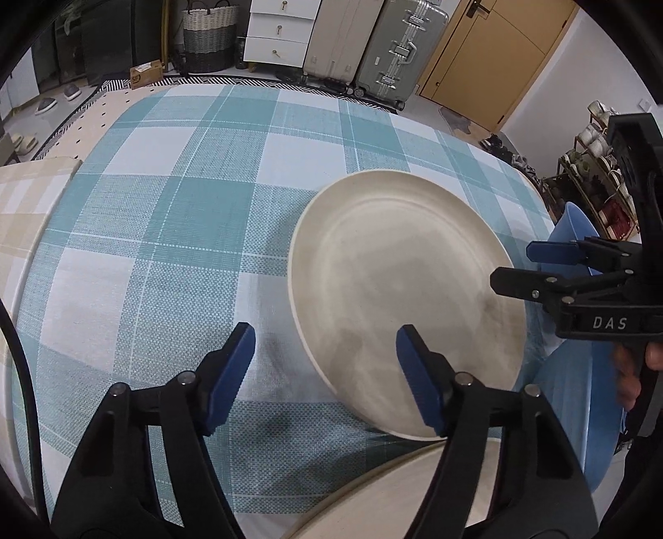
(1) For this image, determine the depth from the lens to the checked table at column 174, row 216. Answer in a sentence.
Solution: The z-distance from the camera to the checked table at column 174, row 216 is 17.9cm.
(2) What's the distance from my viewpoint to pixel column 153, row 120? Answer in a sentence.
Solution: The distance from the camera to pixel column 153, row 120 comes out to 22.8cm.
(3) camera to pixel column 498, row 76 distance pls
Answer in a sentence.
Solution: The range from the camera to pixel column 498, row 76 is 152.4cm.
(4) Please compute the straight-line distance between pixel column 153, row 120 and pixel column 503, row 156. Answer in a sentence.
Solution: Measured point to point, pixel column 153, row 120 and pixel column 503, row 156 are 241.9cm apart.
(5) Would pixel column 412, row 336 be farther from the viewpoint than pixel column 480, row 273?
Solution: No
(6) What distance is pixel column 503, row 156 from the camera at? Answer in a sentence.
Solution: From the viewpoint of this photo, pixel column 503, row 156 is 168.1cm away.
